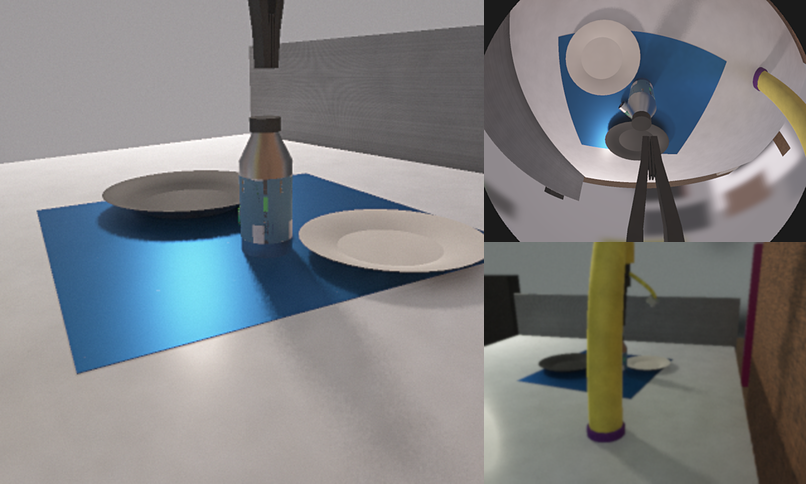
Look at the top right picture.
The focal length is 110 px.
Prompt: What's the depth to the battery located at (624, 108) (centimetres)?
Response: About 27.2cm.

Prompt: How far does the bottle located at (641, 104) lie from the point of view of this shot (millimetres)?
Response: About 168mm.

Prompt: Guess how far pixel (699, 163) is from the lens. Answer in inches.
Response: About 22.6in.

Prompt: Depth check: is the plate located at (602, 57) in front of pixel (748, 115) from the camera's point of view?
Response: Yes.

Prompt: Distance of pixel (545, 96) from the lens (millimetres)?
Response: About 254mm.

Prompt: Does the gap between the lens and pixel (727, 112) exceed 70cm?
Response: No.

